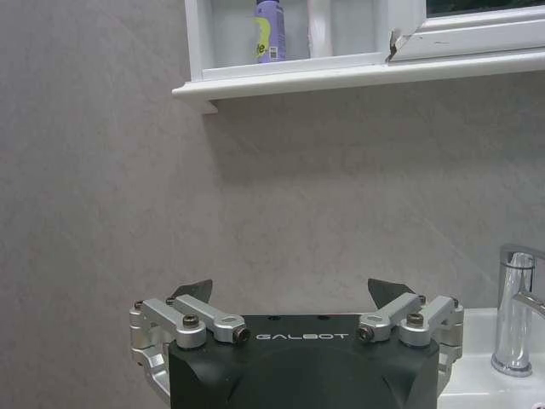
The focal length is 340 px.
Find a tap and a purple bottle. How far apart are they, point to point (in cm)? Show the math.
Tap: pixel (517, 300), depth ~ 47.4 cm
Purple bottle: pixel (269, 12), depth ~ 48.3 cm
Offset in the image plane ~ 54.7 cm
Depth offset = 48.3 - 47.4 = 0.9 cm
Total distance = sqrt(offset in the image plane**2 + depth offset**2) = sqrt(54.7**2 + 0.9**2) = 54.7 cm
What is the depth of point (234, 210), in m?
0.60
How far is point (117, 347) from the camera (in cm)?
64.4
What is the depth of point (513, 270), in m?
0.47
